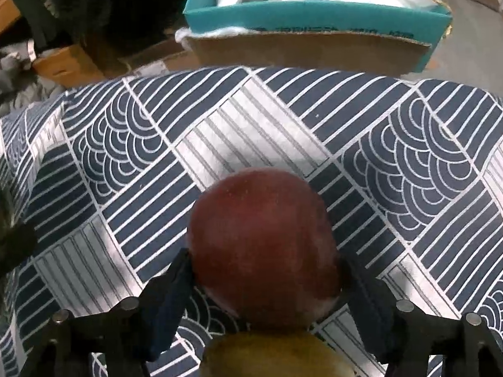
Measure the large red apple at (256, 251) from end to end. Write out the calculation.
Real size: about 5.9 cm
Edge pixels: (192, 264), (333, 237)
Apparent size = sqrt((333 - 192)^2 + (264 - 237)^2) = 144 px
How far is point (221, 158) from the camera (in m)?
0.16
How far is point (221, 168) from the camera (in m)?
0.16
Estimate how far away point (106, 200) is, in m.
0.16
